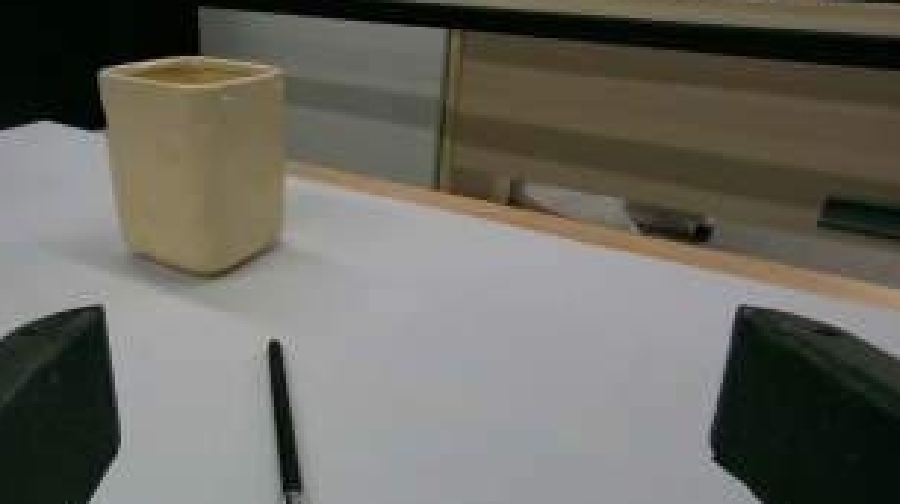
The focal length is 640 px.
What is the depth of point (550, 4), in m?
1.34
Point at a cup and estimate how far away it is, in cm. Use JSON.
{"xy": [193, 107], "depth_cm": 32.1}
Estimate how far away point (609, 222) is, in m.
1.87
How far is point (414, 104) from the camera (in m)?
1.57
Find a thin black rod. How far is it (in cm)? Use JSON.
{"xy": [290, 467], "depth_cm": 23.1}
